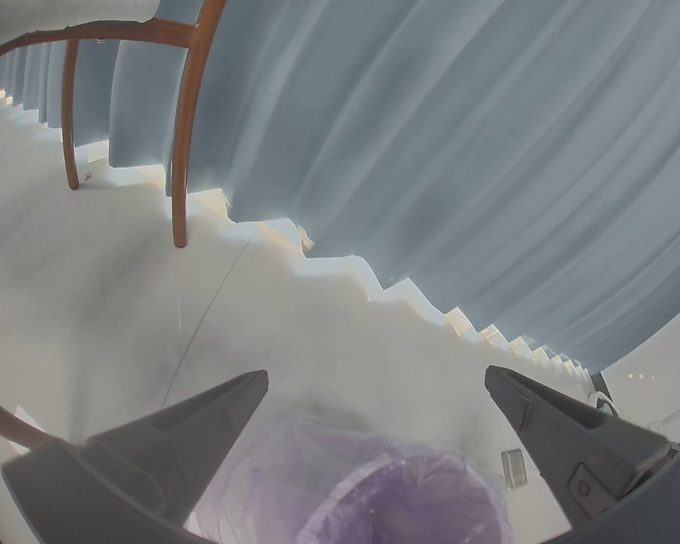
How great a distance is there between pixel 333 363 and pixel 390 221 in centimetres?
35.5

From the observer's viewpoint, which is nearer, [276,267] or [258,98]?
[258,98]

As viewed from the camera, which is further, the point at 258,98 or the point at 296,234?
the point at 296,234

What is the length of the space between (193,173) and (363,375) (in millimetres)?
581

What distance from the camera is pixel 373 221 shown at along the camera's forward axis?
0.55m

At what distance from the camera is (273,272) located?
542 millimetres

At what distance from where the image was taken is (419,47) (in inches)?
10.68

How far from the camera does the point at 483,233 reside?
0.53m

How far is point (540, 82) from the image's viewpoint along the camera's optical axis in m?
0.26

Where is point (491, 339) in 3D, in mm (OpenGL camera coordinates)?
(582, -272, -783)

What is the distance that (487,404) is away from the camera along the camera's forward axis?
558 mm

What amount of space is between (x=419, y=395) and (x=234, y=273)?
1.628ft

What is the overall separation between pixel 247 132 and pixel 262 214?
191 mm

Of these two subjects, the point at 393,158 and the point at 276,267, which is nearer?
the point at 393,158

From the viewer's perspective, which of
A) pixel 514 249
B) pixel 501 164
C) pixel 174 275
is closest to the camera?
pixel 501 164

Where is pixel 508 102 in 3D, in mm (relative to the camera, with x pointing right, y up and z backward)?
(316, 327, -313)

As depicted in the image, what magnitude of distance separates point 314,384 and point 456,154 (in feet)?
1.78

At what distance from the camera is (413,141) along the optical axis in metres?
0.38

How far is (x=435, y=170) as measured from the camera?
0.46 meters

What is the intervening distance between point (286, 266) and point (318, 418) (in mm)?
341

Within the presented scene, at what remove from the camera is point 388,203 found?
1.702 feet

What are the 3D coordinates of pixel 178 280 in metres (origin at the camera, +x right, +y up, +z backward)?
(-0.314, -0.020, -0.413)

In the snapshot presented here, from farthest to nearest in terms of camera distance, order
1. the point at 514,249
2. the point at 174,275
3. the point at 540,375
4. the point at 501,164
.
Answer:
the point at 540,375
the point at 514,249
the point at 174,275
the point at 501,164
